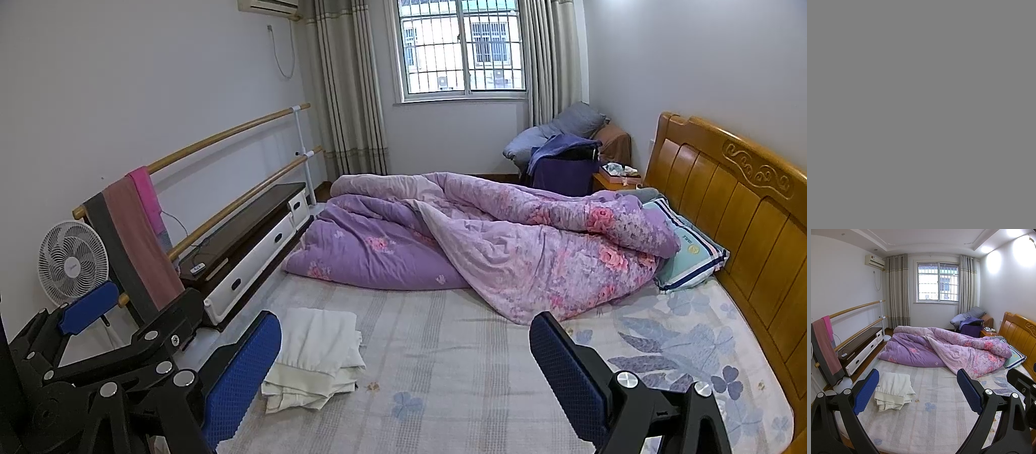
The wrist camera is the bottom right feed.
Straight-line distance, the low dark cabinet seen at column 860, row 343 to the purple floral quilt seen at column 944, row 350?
1.57 m
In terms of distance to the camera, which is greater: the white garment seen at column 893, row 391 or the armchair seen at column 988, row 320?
The armchair
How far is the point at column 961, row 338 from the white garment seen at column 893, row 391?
1.06 m
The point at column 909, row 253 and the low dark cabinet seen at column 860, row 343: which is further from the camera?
The point at column 909, row 253
